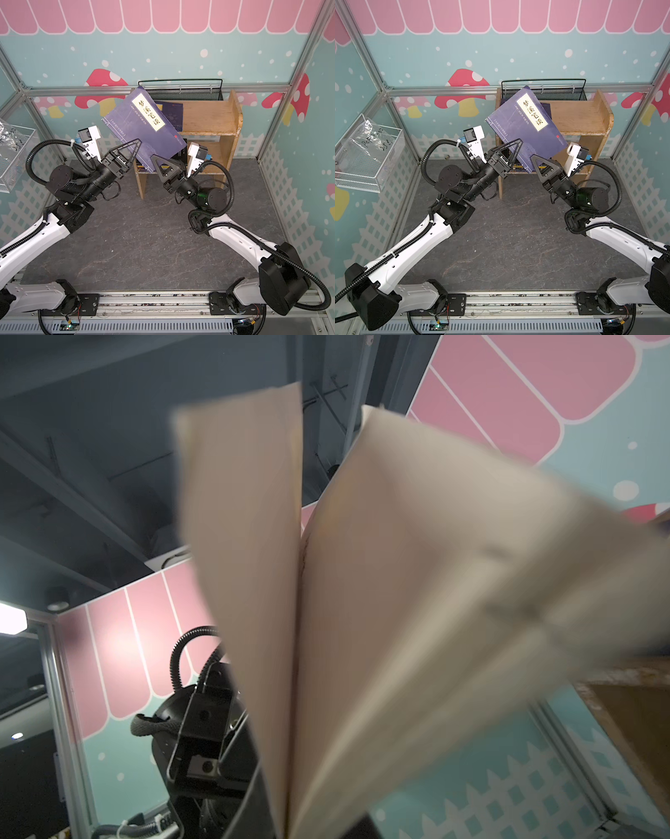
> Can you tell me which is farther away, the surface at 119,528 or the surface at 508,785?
surface at 119,528
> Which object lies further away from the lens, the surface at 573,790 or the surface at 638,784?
surface at 573,790
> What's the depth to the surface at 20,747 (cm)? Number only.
62.4
